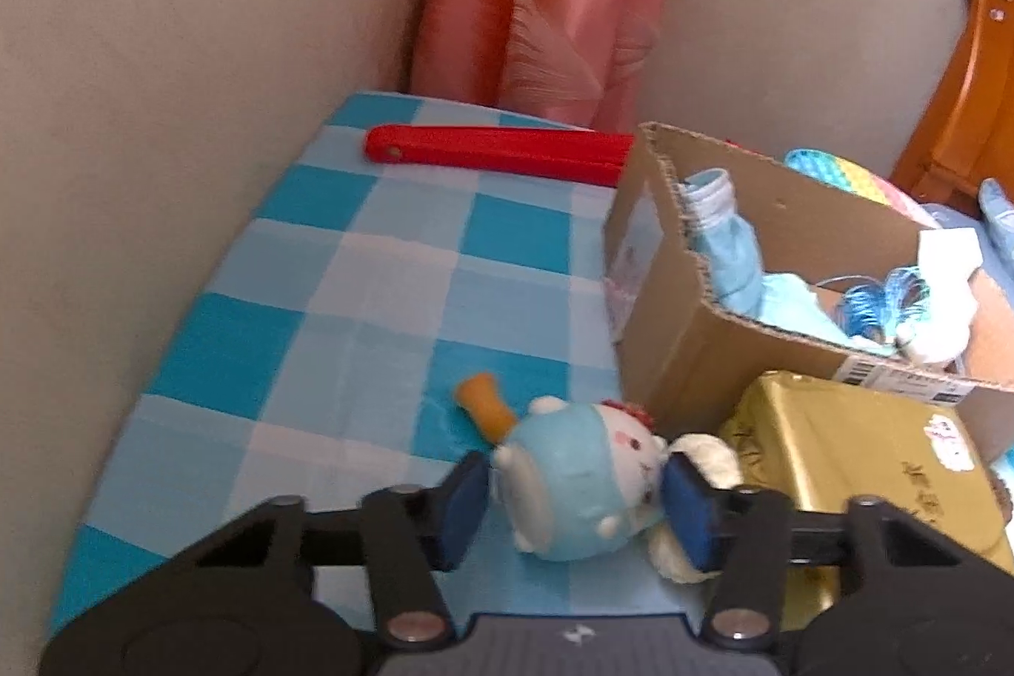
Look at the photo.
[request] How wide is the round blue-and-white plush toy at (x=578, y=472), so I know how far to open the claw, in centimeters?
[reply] 4.3 centimeters.
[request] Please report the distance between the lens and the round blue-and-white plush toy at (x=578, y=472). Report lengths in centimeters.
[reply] 13.2 centimeters.
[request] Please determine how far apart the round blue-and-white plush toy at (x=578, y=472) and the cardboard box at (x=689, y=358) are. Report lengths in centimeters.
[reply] 5.8 centimeters.
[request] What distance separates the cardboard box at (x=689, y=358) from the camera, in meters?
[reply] 0.171 meters.
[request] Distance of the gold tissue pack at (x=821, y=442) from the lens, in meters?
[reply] 0.145 meters.
